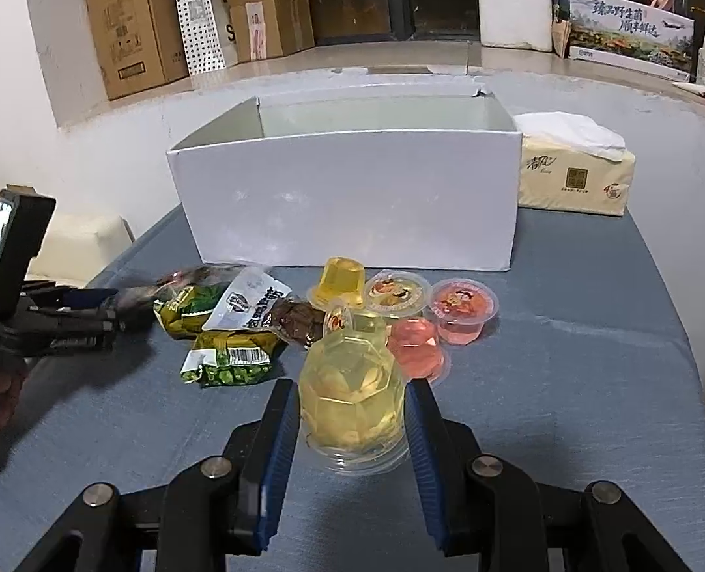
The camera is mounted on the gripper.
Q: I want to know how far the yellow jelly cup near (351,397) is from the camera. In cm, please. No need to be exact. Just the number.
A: 11
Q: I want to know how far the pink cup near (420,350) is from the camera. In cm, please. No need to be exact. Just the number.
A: 24
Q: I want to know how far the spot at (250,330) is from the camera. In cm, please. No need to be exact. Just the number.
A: 27
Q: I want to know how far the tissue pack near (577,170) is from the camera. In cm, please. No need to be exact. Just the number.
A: 35
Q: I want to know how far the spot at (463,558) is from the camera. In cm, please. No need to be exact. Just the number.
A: 15
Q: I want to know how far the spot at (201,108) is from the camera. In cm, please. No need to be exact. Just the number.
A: 61
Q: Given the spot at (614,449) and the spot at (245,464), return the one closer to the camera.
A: spot at (245,464)
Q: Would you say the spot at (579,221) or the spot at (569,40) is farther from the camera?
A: spot at (569,40)
